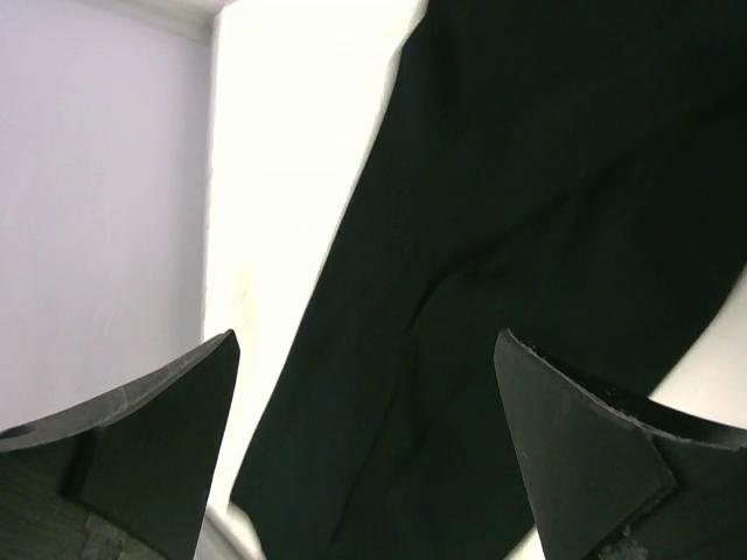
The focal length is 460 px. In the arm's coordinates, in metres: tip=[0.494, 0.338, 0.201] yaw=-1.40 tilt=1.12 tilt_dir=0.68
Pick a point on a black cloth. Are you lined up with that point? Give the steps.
Black cloth: pixel (551, 193)
Where the gripper would land, going straight down: (575, 320)
Error right in the picture ≈ -0.012 m
Error up in the picture ≈ 0.079 m
Picture right, in the arm's axes = (cos(yaw), sin(yaw)) = (cos(-1.40), sin(-1.40)) = (0.170, -0.985)
Picture up, in the arm's axes = (-sin(yaw), cos(yaw)) = (0.985, 0.170)
Move = error right × picture right + error up × picture up = -0.012 × (0.170, -0.985) + 0.079 × (0.985, 0.170) = (0.076, 0.025) m
Goal = tip + move = (0.494, 0.338) + (0.076, 0.025) = (0.570, 0.363) m
Length of the move = √(0.076² + 0.025²) = 0.080 m
Lined up (within 0.02 m)? 0.080 ≥ 0.02, so no
